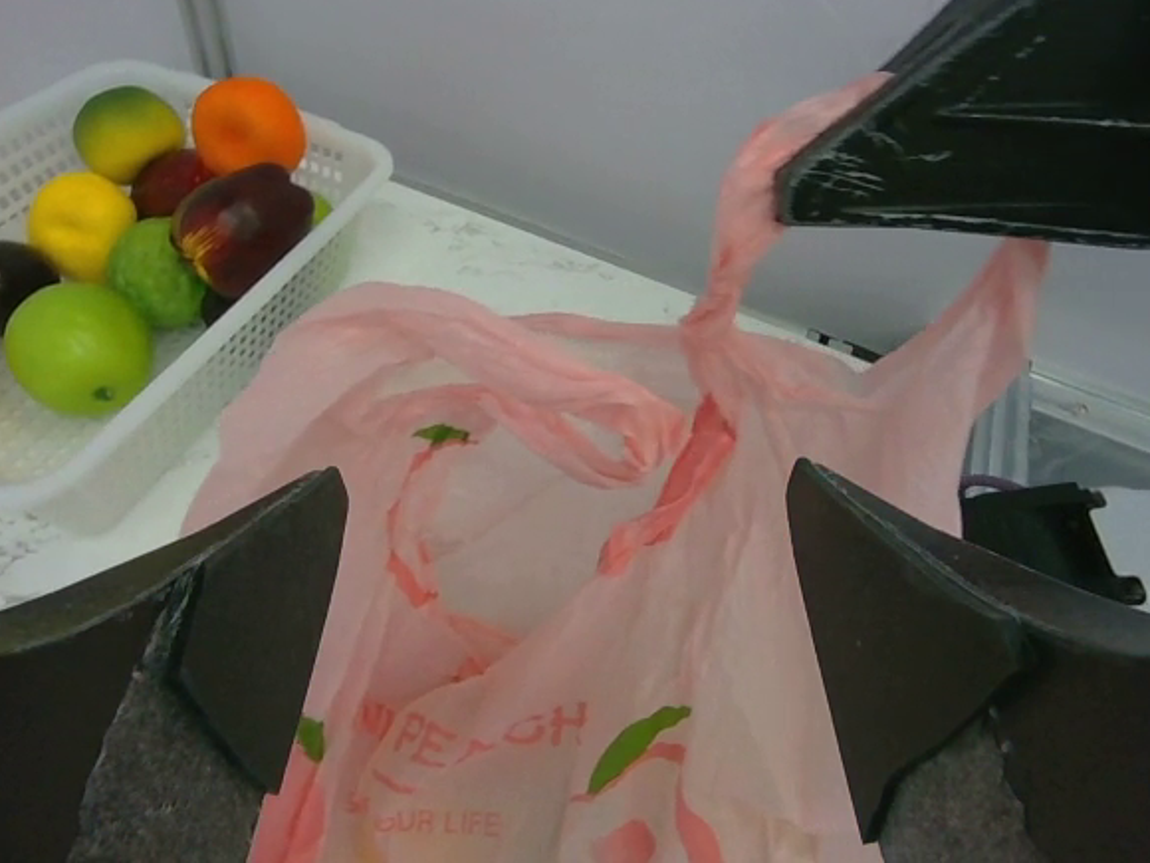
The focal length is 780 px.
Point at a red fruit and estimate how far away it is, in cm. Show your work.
Pixel: (246, 217)
Edge pixels: (193, 265), (288, 178)
Span in the image = sqrt((288 - 193)**2 + (265 - 178)**2) = 129 px
True span ~ 7.8 cm
Distance from the camera = focal length * true span / span in the image = 780 * 7.8 / 129 = 47.2 cm
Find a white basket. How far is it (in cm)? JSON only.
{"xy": [16, 457], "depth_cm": 47.8}
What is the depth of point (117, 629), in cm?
7.6
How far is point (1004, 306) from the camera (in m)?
0.191
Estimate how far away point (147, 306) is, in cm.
51.7
